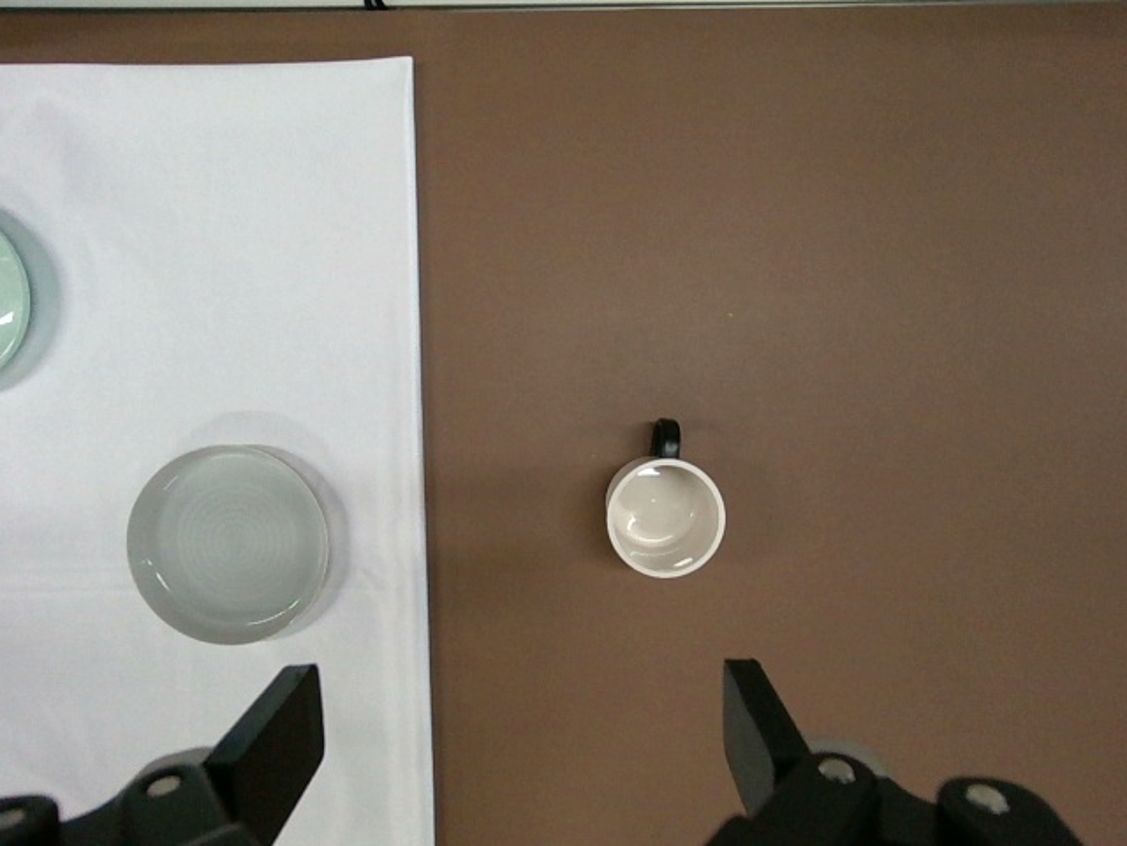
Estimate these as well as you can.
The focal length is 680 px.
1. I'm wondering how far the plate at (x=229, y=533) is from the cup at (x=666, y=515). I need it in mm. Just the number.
403
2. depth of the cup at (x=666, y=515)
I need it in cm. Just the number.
62.4
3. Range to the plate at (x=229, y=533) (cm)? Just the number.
62.7
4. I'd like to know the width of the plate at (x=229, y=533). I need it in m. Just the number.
0.188
